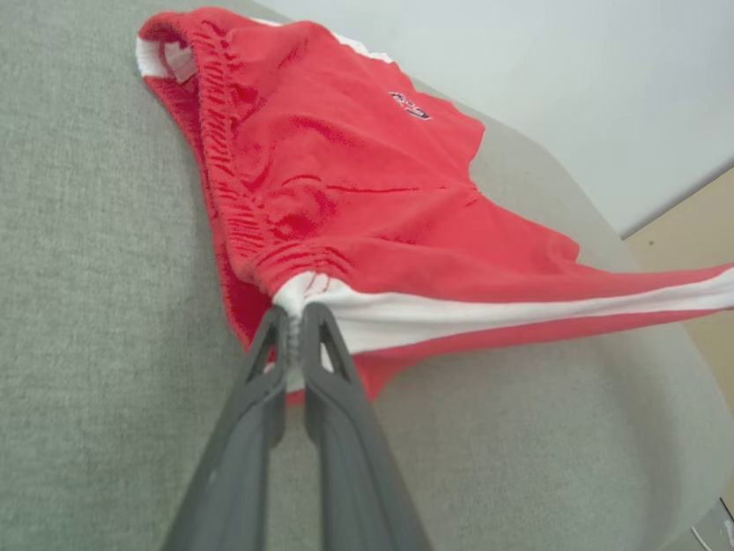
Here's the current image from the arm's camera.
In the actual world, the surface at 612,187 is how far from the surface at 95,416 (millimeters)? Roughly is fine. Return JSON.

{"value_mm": 1251}

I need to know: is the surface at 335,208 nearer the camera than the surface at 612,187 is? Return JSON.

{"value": true}

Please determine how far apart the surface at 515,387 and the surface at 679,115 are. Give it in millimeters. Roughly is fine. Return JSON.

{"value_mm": 1027}

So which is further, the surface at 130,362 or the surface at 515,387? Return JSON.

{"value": "surface at 515,387"}

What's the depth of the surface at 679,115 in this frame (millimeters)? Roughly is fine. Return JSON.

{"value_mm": 1014}

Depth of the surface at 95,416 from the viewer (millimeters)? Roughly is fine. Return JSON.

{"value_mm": 111}

